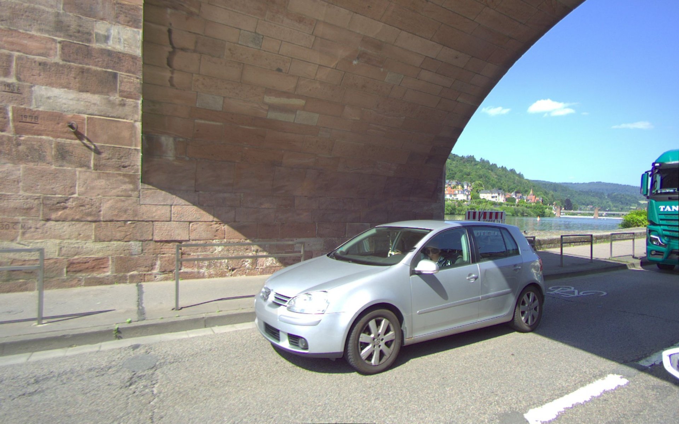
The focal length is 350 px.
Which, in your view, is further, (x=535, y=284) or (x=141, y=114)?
(x=141, y=114)

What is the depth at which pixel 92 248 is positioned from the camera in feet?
19.3

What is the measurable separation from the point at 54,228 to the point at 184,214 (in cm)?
194

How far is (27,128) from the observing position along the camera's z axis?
5.40 metres

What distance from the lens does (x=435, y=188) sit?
9958mm

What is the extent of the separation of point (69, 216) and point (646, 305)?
995 cm

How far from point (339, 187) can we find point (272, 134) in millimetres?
2107

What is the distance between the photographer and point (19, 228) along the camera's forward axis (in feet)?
17.8

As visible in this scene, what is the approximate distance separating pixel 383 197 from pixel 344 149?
1.84 meters

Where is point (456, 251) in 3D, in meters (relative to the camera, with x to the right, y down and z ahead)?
(1.75, 0.54, 5.34)

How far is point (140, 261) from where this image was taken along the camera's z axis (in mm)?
6292

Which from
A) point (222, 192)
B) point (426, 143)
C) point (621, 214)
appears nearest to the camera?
point (222, 192)

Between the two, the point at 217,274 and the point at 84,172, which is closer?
the point at 84,172

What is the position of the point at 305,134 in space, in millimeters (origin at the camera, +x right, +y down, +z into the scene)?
(-752, -1586, 7173)

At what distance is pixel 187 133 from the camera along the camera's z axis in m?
6.13

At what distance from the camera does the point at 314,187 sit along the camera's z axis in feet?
26.0

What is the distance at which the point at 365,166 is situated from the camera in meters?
8.29

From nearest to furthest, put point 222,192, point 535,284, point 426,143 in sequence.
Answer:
point 535,284 < point 222,192 < point 426,143

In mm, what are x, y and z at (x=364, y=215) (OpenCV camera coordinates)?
(564, 12, 8706)

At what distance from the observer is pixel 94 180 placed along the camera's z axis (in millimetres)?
5873

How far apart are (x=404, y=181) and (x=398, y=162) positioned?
67 centimetres

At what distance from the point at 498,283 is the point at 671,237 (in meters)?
9.65
